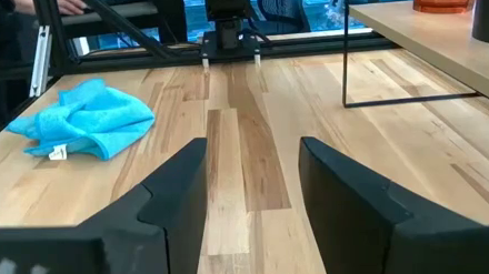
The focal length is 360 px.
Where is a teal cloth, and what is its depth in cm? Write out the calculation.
Position in the image: (99, 119)
Opposite edges: (36, 156), (130, 95)
Size in the image = sqrt((130 - 36)**2 + (156 - 95)**2) = 112 px
Real size ~ 14.5 cm
Distance from the camera = focal length * real size / size in the image = 360 * 14.5 / 112 = 46.6 cm
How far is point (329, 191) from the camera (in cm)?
8.2
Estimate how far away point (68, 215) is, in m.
0.362
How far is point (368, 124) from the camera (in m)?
0.483
